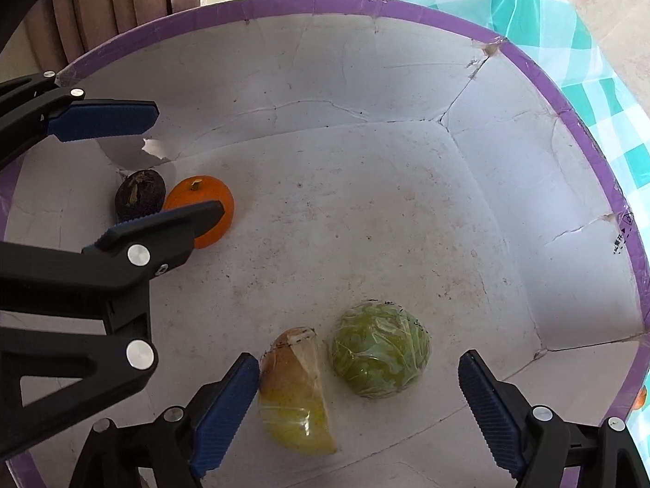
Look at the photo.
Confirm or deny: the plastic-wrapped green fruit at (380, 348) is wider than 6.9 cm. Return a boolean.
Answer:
false
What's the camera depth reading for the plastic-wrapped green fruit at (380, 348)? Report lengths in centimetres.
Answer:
Maybe 14.3 cm.
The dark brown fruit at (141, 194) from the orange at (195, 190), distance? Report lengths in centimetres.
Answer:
~4.8 cm
